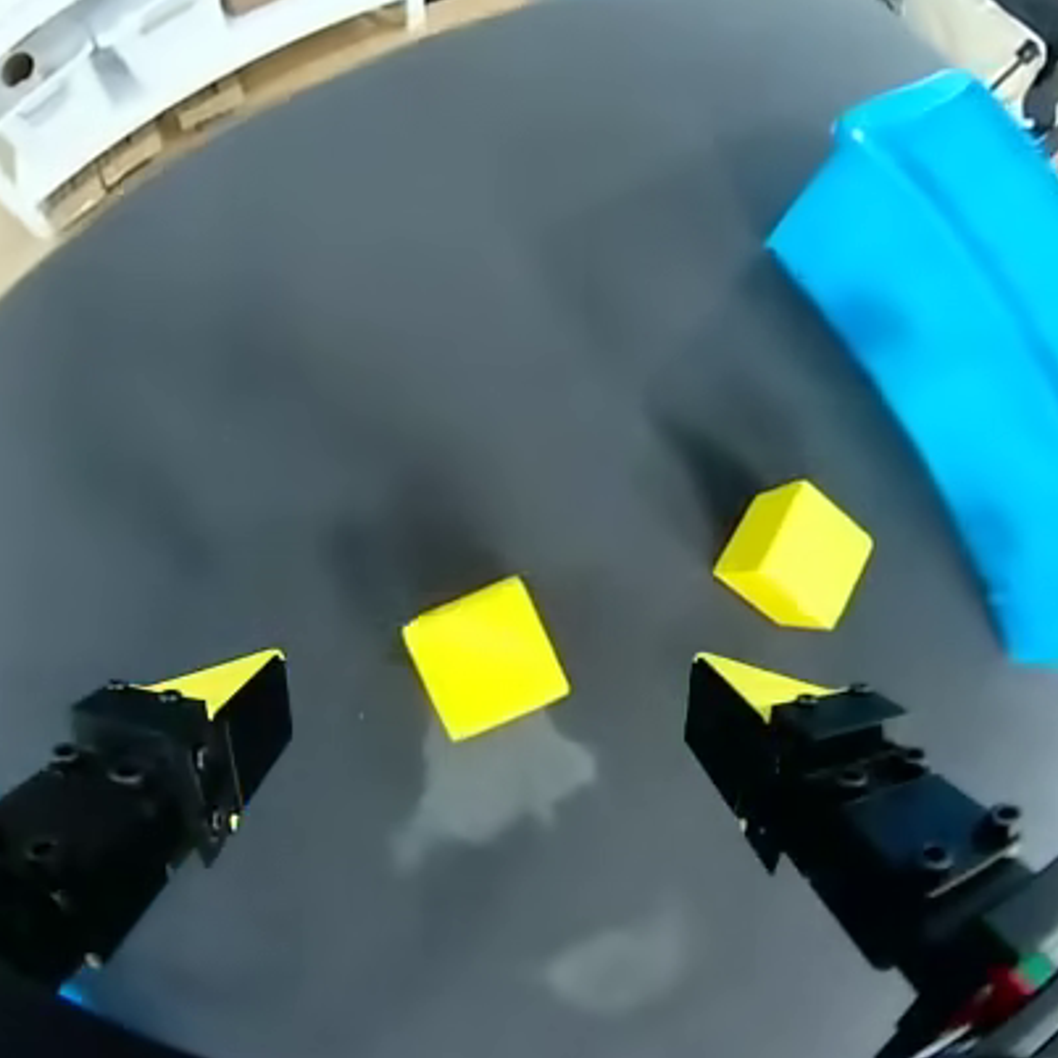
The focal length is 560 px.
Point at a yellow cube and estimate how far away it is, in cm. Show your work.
Location: (480, 651)
Edge pixels: (423, 686), (547, 633)
Size in pixels = √((547 − 423)² + (686 − 633)²) = 135 px
Real size ≈ 3.1 cm
Distance from the camera = focal length × real size / size in pixels = 560 × 3.1 / 135 = 12.9 cm
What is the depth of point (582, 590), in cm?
15.5
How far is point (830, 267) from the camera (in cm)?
15.9
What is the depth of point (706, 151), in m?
0.20
